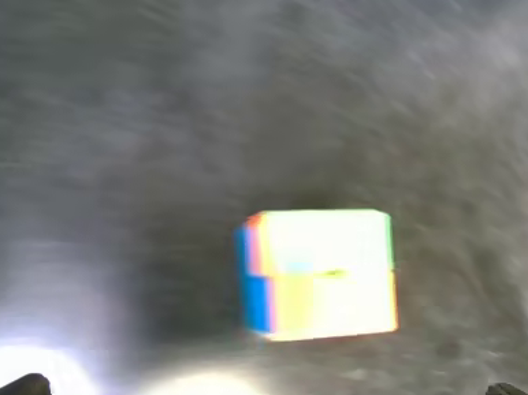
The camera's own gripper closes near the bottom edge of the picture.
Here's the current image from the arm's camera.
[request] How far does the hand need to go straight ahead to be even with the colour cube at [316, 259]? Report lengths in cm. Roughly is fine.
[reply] 9cm.
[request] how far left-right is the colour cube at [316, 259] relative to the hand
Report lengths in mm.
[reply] 19mm right.
